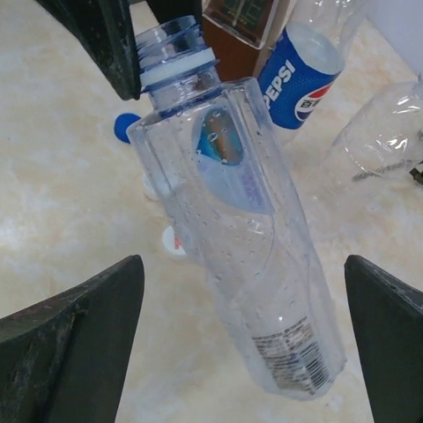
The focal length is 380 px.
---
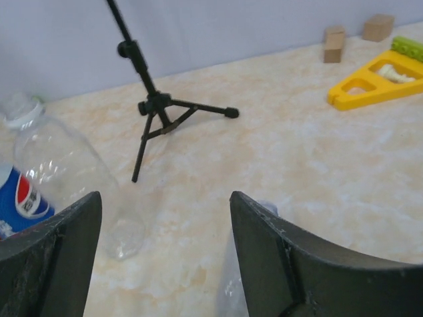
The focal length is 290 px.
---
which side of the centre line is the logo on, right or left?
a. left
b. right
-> a
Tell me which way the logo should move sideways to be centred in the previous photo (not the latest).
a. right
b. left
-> b
